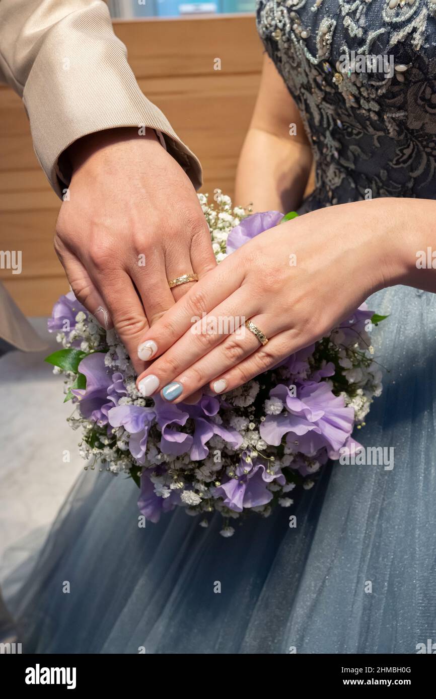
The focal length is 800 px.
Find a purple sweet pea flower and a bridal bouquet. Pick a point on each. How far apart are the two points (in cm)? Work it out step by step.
Purple sweet pea flower: pixel (309, 419), depth: about 53.1 cm
Bridal bouquet: pixel (225, 425), depth: about 55.0 cm
Gap in the image plane: about 5.6 cm
Depth gap = 55.0 - 53.1 = 1.9 cm
Distance = sqrt(gap in the image plane^2 + depth gap^2) = sqrt(5.6^2 + 1.9^2) = 5.9 cm
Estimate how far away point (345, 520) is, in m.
0.602
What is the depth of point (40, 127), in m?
0.580
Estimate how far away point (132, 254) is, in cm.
53.3
